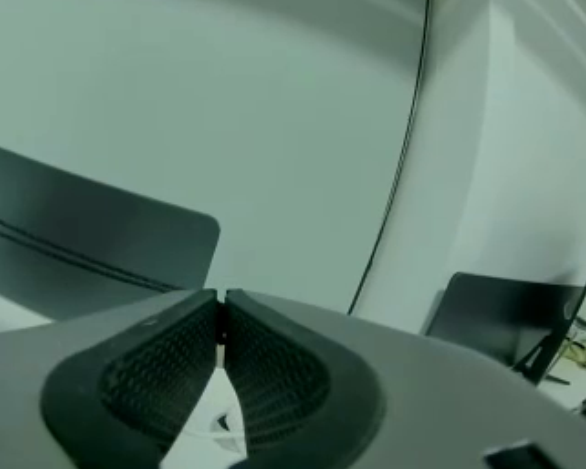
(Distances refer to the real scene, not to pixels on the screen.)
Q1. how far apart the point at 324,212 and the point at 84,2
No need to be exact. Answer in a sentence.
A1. The straight-line distance between the point at 324,212 and the point at 84,2 is 79 centimetres.

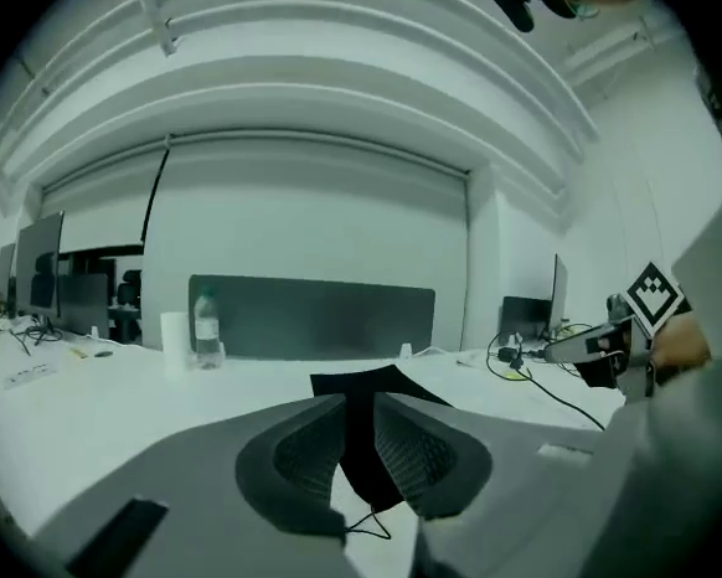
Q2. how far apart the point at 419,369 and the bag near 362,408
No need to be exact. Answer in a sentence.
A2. The straight-line distance between the point at 419,369 and the bag near 362,408 is 28 centimetres.

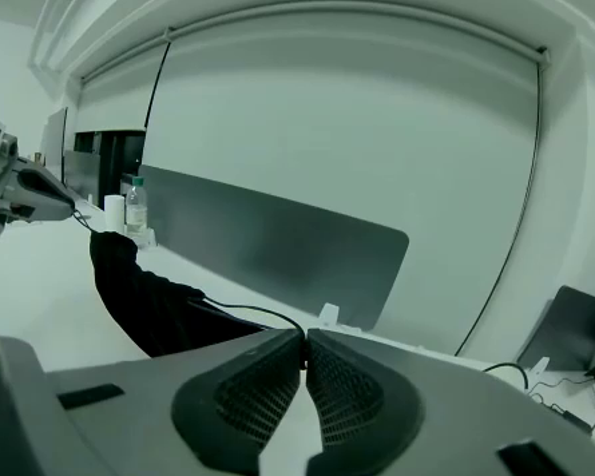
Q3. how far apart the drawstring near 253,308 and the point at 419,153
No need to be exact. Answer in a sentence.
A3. The straight-line distance between the drawstring near 253,308 and the point at 419,153 is 63 centimetres.

